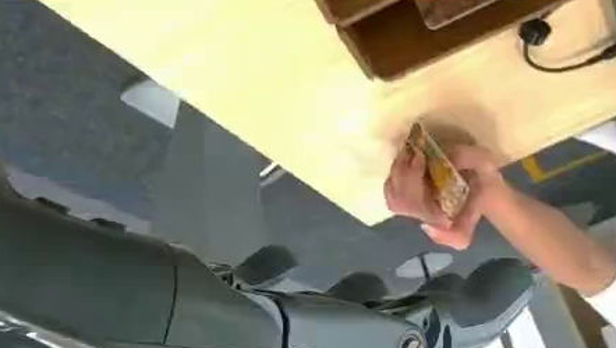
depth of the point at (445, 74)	1.7 feet
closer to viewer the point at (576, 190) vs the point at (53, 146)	The point at (53, 146)
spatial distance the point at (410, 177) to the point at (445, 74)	0.3 feet
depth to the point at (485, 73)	1.7 feet
